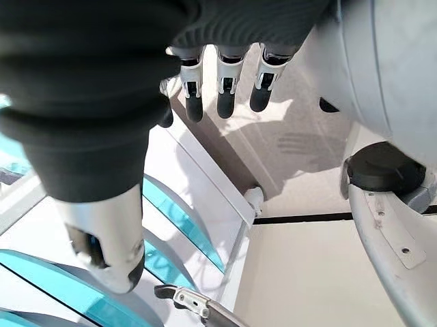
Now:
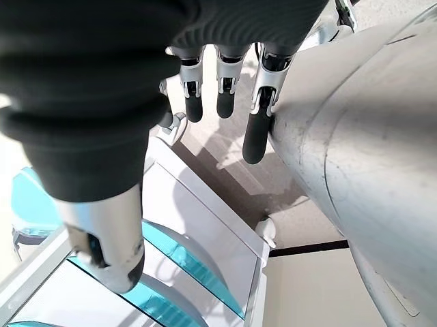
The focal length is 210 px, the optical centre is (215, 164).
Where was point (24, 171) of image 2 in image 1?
hidden
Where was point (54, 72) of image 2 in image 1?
on the gripper
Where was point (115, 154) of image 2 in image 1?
on the gripper
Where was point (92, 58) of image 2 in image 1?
on the gripper
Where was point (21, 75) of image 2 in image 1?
on the gripper
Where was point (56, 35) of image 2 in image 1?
on the gripper
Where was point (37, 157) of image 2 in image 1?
on the gripper
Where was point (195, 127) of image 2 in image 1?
hidden
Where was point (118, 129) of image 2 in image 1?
on the gripper
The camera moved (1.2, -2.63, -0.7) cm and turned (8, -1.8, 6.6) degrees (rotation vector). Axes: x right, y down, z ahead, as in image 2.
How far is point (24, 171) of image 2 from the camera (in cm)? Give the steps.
Match in image 1: hidden, so can't triangulate
Depth ~ 47.9 cm
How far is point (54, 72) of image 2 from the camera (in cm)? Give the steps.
Match in image 1: it moves with the camera, so can't triangulate
Depth ~ 4.1 cm
